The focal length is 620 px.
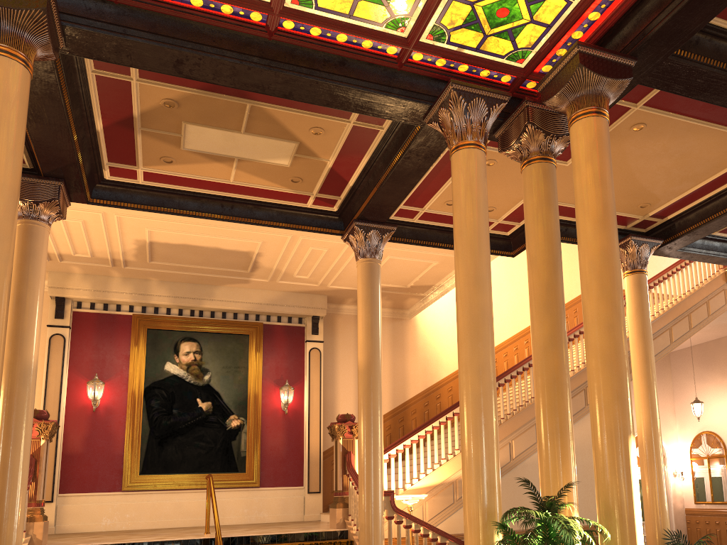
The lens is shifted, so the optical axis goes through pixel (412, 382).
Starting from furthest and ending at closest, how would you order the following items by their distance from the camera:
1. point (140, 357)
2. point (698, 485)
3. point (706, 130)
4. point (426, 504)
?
1. point (698, 485)
2. point (140, 357)
3. point (426, 504)
4. point (706, 130)

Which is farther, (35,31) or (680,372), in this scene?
(680,372)

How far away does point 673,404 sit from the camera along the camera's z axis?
1740 centimetres

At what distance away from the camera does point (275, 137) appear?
7.24 m

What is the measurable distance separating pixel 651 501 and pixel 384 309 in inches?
301

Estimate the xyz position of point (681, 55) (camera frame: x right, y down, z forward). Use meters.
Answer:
(2.45, -3.02, 5.71)

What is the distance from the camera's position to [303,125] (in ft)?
23.0

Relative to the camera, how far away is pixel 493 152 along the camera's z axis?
7737 millimetres

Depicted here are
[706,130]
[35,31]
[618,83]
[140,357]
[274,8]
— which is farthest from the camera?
[140,357]

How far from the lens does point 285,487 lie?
12746 millimetres

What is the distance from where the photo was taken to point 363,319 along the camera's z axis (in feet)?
28.8

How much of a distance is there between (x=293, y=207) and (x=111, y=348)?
5.42 m

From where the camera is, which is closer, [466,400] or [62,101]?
[466,400]

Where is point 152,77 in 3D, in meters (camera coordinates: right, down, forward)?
(-2.62, -3.03, 6.14)

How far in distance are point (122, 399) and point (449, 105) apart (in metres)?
8.86

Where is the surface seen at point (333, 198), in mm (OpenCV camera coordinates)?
(-1150, -2602, 8720)

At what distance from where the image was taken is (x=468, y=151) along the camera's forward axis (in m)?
5.99

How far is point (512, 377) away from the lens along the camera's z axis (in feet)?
36.3

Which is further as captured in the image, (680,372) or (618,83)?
(680,372)

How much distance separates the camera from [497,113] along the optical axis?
6.12m

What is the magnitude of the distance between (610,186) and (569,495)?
2817 mm

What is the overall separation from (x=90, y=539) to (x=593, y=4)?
9.05 m

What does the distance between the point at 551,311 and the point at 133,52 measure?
444 centimetres
